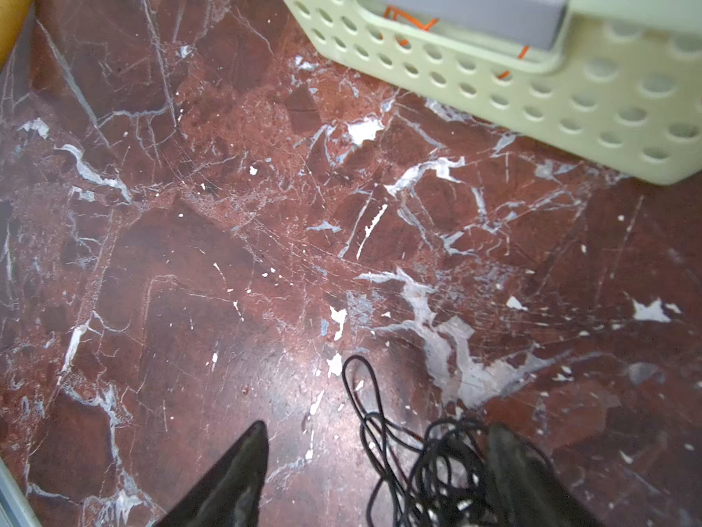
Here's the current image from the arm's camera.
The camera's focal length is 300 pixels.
**If the gripper must move away from the marble at <202, 244>, should it shift right or left in this view?
A: left
B: right**
B

**If a curtain were drawn across the photo starting from the right edge, would the marble at <202, 244> be hidden before the centre is?
A: yes
B: no**
B

